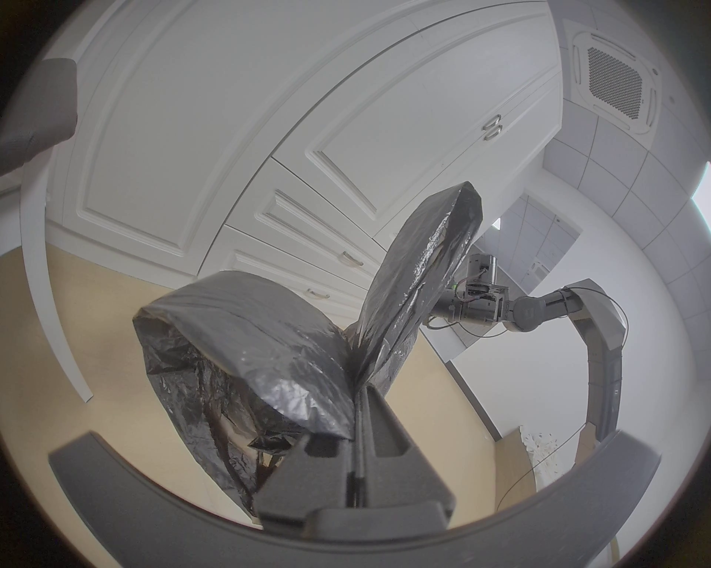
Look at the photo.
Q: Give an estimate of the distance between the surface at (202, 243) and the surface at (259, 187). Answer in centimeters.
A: 19.5 cm
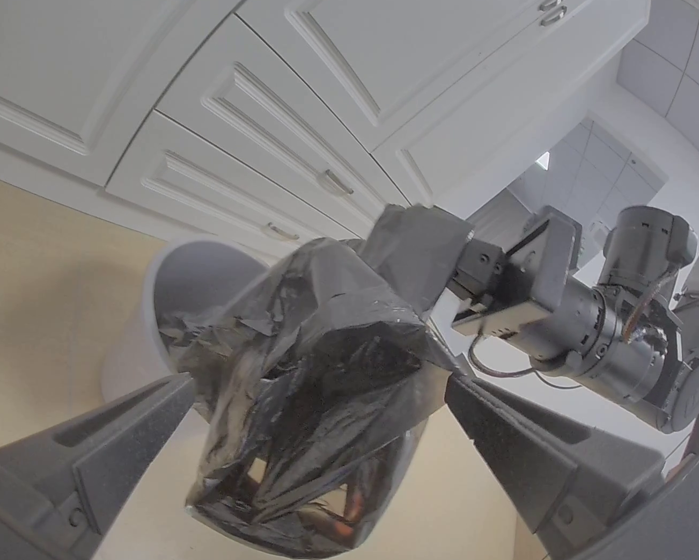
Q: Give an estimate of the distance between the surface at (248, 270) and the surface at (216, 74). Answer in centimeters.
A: 29.5 cm
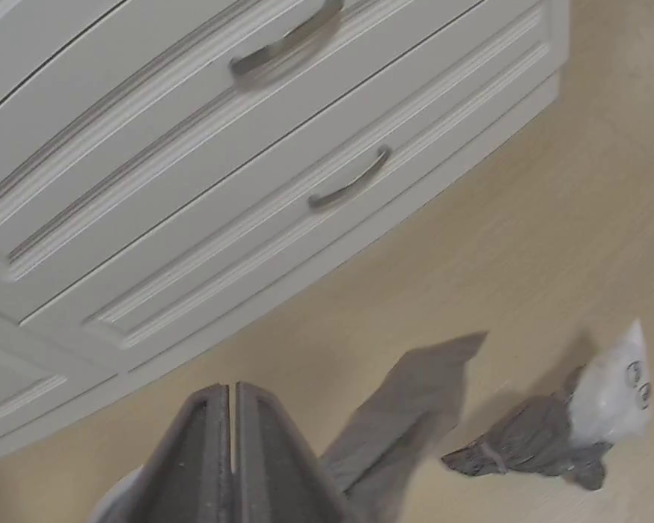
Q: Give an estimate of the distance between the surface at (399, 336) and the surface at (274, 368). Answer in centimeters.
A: 17.1 cm
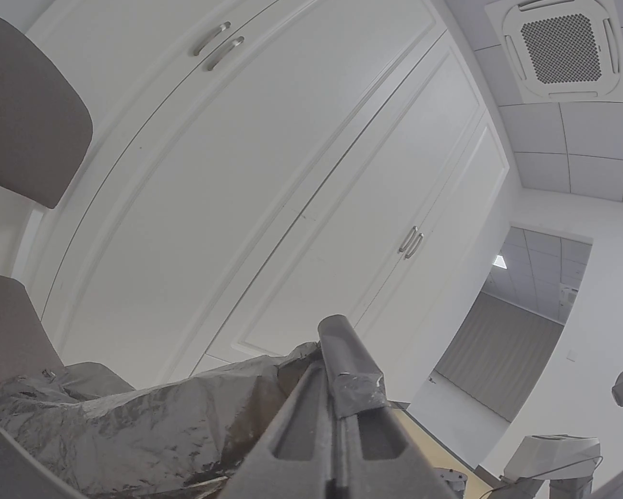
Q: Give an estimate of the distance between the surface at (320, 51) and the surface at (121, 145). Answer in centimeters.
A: 50.7 cm
